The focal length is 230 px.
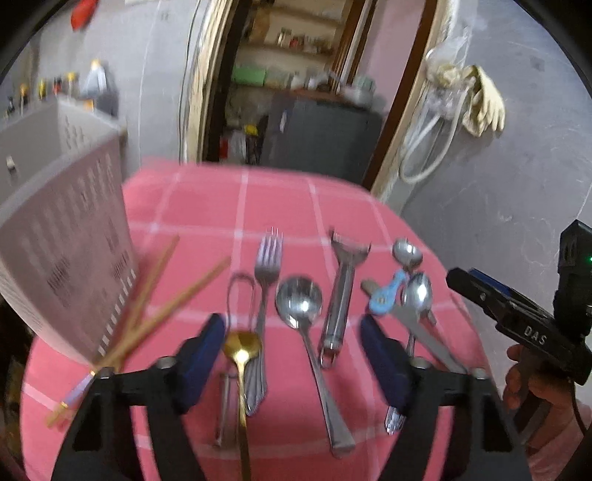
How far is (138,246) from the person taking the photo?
204 millimetres

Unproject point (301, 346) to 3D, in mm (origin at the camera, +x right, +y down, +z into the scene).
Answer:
(7, 71, 175)

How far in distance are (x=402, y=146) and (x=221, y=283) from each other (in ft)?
2.659

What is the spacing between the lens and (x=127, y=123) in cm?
46.8

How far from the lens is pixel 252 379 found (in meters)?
0.134

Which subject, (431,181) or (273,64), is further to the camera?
(273,64)

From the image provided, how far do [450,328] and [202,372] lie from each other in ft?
0.805

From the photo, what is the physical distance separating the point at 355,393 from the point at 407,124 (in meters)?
0.853

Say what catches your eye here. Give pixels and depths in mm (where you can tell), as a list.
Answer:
- peeler (342, 281): 221 mm
- gold spoon (242, 350): 145 mm
- fork (267, 259): 235 mm
- dark cabinet (322, 133): 976 mm
- white perforated utensil holder (63, 259)
- large steel spoon (299, 300): 192 mm

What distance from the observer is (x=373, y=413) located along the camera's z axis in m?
0.135

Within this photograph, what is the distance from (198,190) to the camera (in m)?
0.282

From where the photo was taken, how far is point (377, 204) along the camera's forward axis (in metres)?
0.359

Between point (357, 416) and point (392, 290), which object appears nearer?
point (357, 416)

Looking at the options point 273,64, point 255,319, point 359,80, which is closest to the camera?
point 255,319

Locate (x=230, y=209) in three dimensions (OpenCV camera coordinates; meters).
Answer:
(-0.077, -0.060, 0.273)

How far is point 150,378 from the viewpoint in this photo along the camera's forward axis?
0.197ft

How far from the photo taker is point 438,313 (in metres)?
0.213

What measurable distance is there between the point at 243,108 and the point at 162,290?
1.918 m
